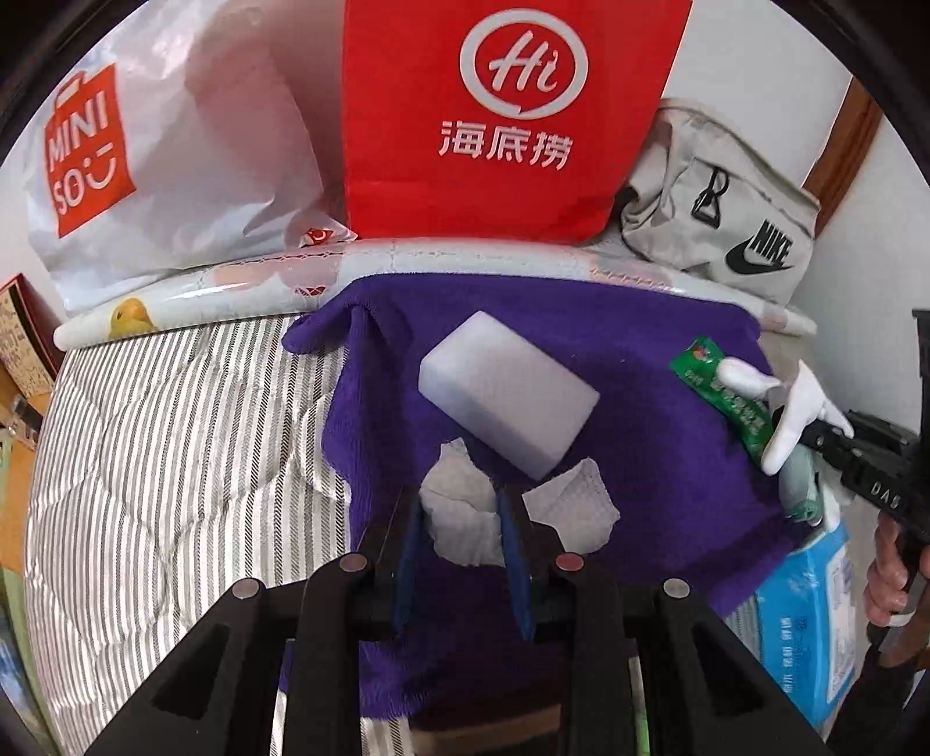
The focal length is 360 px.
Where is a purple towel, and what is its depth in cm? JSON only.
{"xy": [702, 518], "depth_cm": 17.8}
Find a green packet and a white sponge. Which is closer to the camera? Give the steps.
Green packet: pixel (696, 366), depth ≈ 23.9 cm
White sponge: pixel (486, 376), depth ≈ 16.8 cm
Depths: 16.8 < 23.9
Closer to the camera: white sponge
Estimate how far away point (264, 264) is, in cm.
18.3
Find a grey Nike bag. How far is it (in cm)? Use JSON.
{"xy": [712, 211], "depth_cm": 23.7}
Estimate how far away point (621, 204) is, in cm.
29.3
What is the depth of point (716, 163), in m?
0.210
